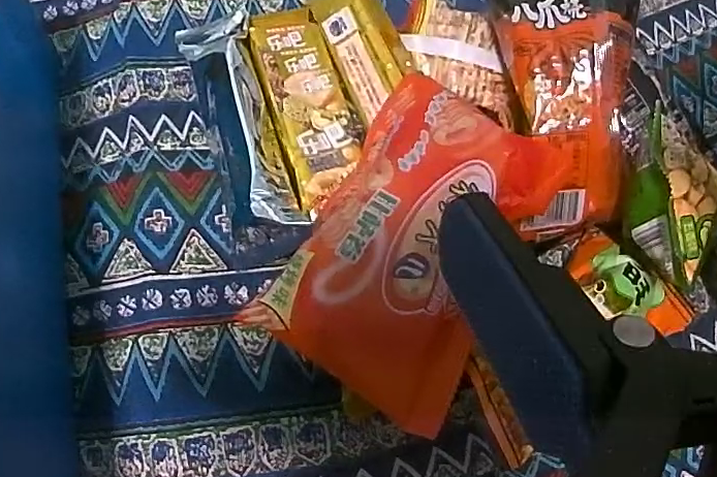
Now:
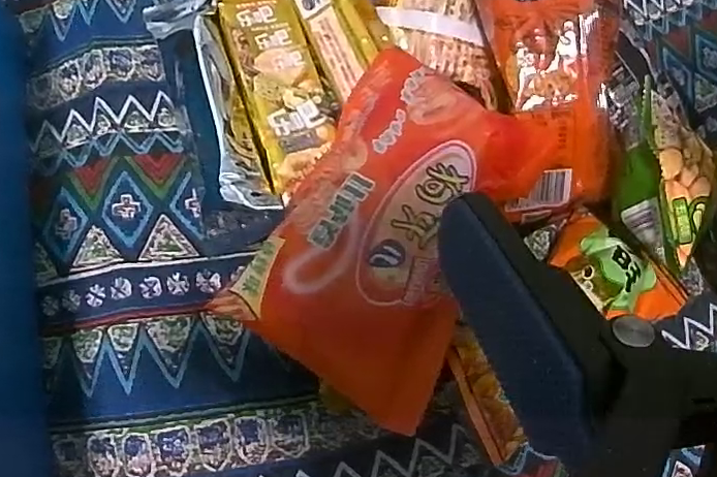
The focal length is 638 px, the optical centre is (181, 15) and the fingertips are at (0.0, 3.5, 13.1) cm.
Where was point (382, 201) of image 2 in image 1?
[407, 216]
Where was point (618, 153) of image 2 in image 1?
[629, 174]
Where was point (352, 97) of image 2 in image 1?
[378, 119]
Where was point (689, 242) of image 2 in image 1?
[696, 257]
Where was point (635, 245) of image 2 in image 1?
[645, 261]
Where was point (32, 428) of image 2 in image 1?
[60, 435]
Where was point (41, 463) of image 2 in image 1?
[69, 468]
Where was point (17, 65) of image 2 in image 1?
[51, 83]
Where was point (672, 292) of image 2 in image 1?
[678, 308]
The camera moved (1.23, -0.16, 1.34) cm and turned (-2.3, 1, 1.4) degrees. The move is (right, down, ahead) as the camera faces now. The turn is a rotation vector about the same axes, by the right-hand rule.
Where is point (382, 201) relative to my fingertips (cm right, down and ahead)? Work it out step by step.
Match in image 1: (407, 216)
Lens distortion: too large to triangulate
Estimated depth ≈ 23.3 cm
Right of the camera ≈ 7.9 cm
Down from the camera ≈ 7.2 cm
Offset = (right, down, depth) − fingertips = (7.9, 7.2, 23.3) − (0.0, 3.5, 13.1) = (7.9, 3.7, 10.2) cm
Between the fingers? no
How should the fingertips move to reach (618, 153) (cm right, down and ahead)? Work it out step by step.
Match in image 1: (629, 174)
Lens distortion: too large to triangulate
Estimated depth ≈ 24.2 cm
Right of the camera ≈ 20.4 cm
Down from the camera ≈ 6.4 cm
Offset = (right, down, depth) − fingertips = (20.4, 6.4, 24.2) − (0.0, 3.5, 13.1) = (20.4, 2.9, 11.1) cm
Between the fingers? no
